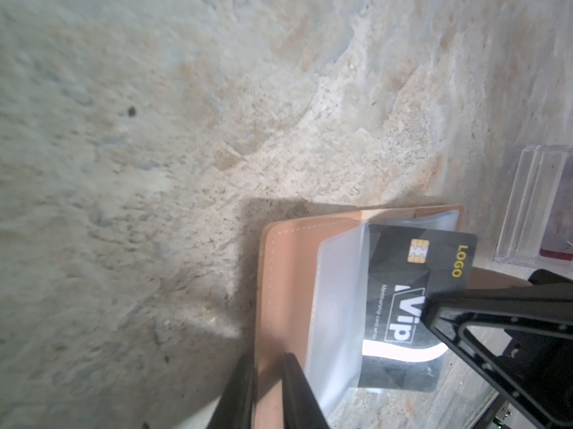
the black VIP card at (415, 267) camera range ... 5.1 inches.
end effector tip to the card holder at (289, 267) distance ... 1.4 inches.
the black VIP card at (415, 267) horizontal side vs hand ... Right.
Own-frame vertical gripper shift toward the black VIP card at (415, 267) ... Up.
